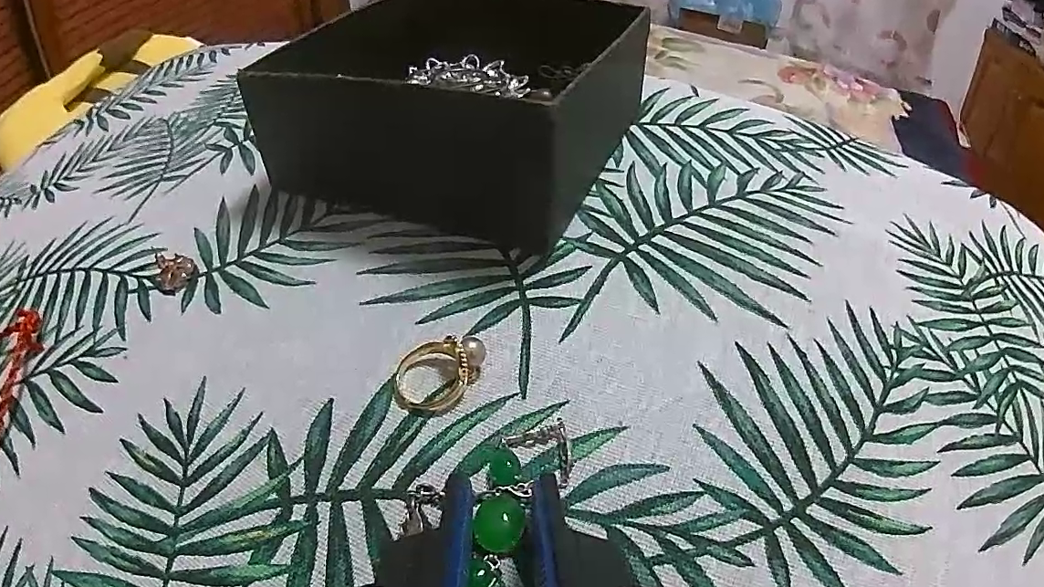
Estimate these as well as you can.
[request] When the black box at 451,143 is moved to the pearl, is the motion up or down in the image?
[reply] down
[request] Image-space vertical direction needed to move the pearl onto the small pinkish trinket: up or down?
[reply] up
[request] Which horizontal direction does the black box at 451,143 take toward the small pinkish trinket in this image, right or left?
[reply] left
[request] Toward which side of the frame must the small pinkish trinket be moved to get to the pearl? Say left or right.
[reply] right
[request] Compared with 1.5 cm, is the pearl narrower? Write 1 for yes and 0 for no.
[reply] 0
